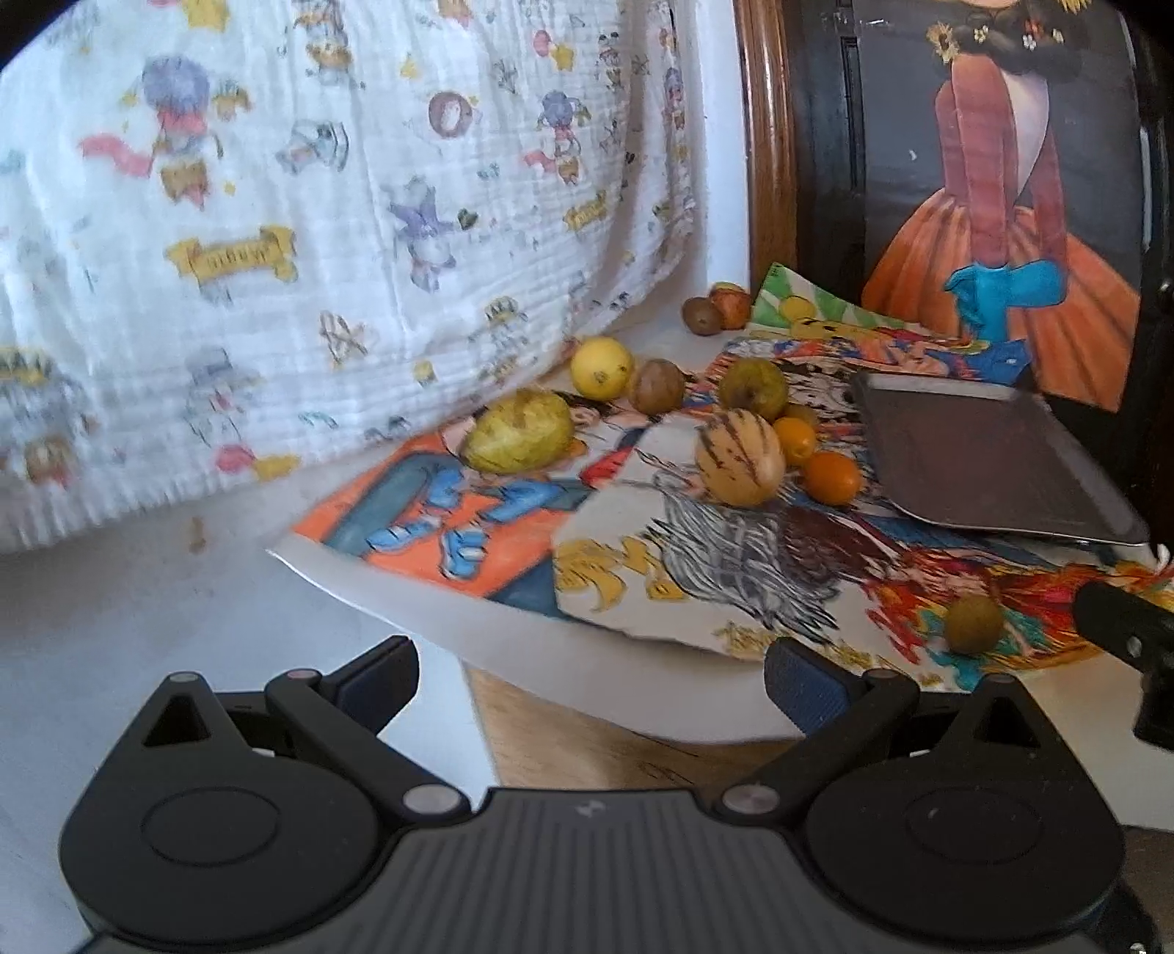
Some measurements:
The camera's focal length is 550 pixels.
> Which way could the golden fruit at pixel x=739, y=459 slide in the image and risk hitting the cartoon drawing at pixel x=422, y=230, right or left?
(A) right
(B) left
(B) left
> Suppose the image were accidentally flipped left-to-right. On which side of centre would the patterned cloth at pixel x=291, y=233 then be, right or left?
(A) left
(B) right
(B) right
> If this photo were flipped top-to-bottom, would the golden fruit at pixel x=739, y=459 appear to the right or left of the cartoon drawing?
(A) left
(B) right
(B) right
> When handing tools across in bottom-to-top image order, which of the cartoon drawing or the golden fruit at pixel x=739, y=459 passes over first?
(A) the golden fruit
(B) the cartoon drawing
(A) the golden fruit
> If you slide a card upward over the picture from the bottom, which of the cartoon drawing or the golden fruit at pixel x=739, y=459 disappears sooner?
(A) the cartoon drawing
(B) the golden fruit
(B) the golden fruit
